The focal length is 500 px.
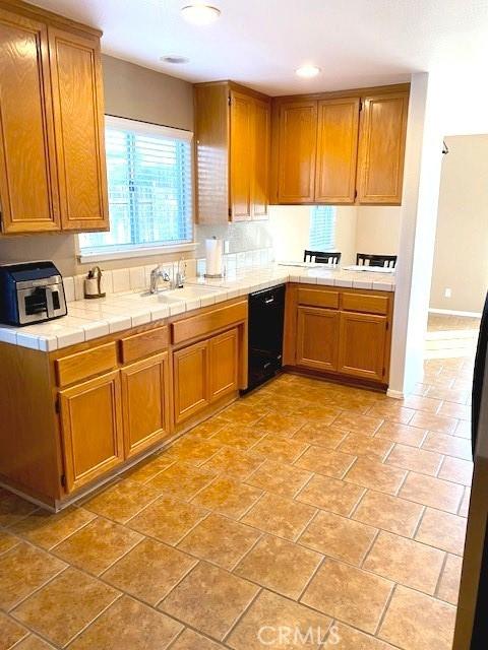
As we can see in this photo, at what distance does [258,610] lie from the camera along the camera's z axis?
1.88 m

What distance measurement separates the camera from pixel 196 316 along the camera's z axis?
3189 mm

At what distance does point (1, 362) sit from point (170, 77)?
238 cm

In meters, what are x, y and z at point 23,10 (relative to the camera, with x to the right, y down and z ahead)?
(-1.00, -1.43, 2.27)

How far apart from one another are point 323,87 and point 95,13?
2.04 m

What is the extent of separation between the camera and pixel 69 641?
1.75 meters

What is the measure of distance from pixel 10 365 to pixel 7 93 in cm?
125

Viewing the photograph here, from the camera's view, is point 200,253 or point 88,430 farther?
point 200,253

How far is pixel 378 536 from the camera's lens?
2320mm

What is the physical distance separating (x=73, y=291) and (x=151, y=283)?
1.87 ft

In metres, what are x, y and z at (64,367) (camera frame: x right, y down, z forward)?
(-0.83, 0.19, 2.31)

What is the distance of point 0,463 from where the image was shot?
8.69ft

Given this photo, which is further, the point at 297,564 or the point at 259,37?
the point at 259,37

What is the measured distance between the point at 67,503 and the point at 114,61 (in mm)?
2649

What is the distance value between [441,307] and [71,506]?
5.79 meters

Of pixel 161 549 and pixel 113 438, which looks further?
pixel 113 438

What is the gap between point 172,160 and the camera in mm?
3791

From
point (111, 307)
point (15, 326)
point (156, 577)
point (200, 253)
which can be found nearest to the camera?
point (156, 577)

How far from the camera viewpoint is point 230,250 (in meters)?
4.43

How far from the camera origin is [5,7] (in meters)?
2.21

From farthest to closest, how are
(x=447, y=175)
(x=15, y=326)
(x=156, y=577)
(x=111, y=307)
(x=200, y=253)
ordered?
(x=447, y=175) → (x=200, y=253) → (x=111, y=307) → (x=15, y=326) → (x=156, y=577)

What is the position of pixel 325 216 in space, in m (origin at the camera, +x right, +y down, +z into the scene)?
(1.09, -1.44, 6.64)

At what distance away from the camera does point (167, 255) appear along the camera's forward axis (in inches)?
149
